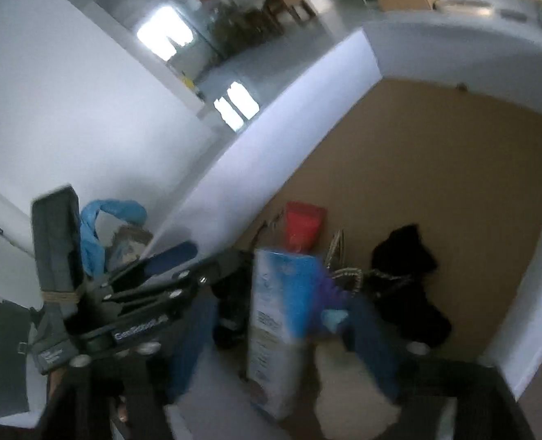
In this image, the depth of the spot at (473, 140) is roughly twenty centimetres.
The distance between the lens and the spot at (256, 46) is three hundred eight centimetres.
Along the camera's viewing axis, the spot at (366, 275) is twenty centimetres out.
